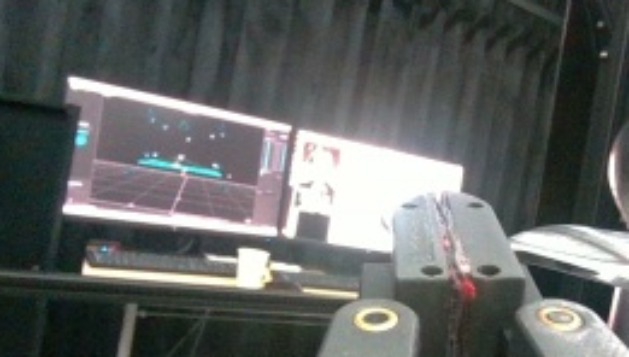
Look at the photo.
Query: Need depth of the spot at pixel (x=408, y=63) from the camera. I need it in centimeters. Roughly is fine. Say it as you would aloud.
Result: Two hundred nineteen centimetres
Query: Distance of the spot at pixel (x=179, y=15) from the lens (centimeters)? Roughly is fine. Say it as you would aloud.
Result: One hundred ninety-one centimetres
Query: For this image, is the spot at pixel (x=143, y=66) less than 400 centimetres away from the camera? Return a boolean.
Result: True
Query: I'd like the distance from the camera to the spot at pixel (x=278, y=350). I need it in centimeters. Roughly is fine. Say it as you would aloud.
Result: One hundred ninety-four centimetres
